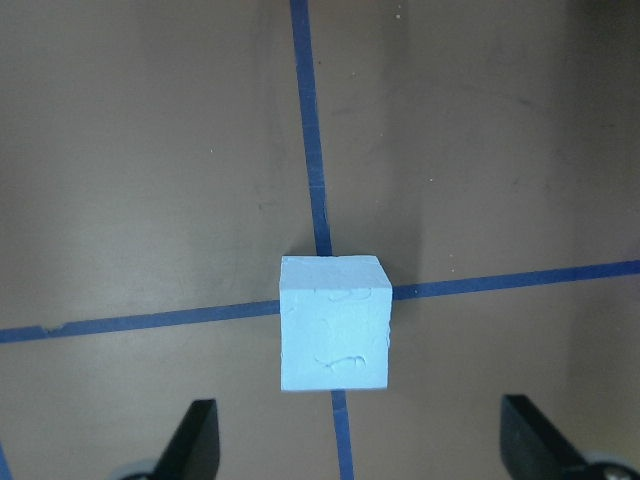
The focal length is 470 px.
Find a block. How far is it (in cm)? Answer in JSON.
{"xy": [334, 297], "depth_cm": 23.9}
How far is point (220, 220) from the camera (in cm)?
28.4
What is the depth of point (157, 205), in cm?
28.0
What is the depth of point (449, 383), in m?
0.320
